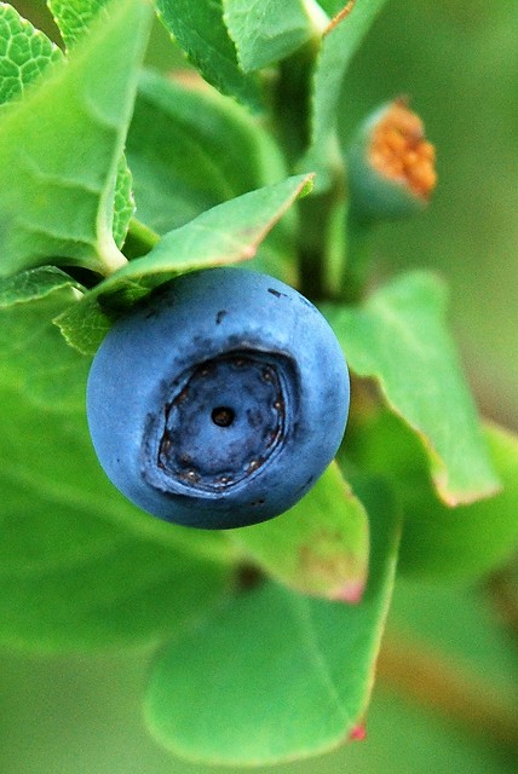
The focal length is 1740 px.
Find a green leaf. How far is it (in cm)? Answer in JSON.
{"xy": [275, 669], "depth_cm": 6.7}
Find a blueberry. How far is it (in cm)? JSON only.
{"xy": [218, 399], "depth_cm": 4.9}
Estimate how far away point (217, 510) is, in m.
0.050
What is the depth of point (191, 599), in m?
0.073
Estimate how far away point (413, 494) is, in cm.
6.7
